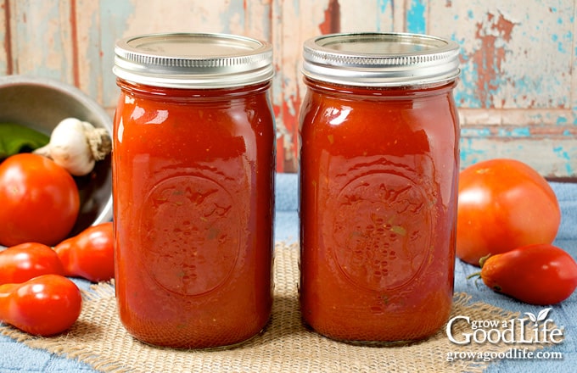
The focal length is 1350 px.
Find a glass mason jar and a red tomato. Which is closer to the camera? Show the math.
Glass mason jar: pixel (193, 189), depth: about 76.8 cm
Red tomato: pixel (503, 209), depth: about 94.0 cm
Compare the depths: 76.8 < 94.0
Closer: glass mason jar
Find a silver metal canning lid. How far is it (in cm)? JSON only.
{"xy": [193, 60], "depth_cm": 74.7}
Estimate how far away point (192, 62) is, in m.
0.747
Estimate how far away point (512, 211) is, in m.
0.940
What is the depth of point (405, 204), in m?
0.779
